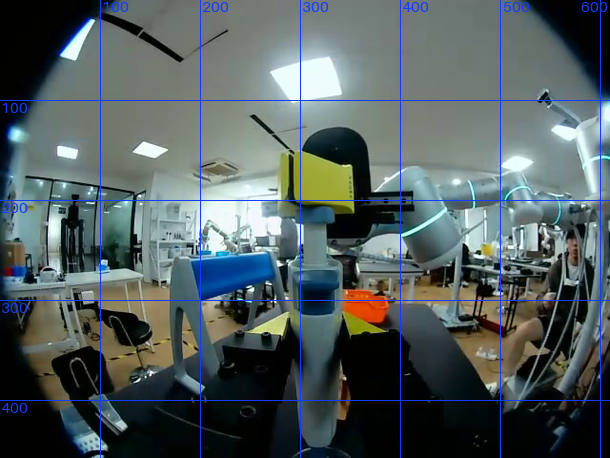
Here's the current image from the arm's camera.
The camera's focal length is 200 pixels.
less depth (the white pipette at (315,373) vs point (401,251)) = white pipette at (315,373)
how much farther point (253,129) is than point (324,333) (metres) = 2.4
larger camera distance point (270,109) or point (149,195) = point (149,195)
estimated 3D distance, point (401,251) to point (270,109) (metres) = 4.5
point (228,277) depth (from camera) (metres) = 0.3
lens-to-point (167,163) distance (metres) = 3.2
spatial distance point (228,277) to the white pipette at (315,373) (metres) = 0.3
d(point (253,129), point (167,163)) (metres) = 2.3
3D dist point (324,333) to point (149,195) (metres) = 5.3
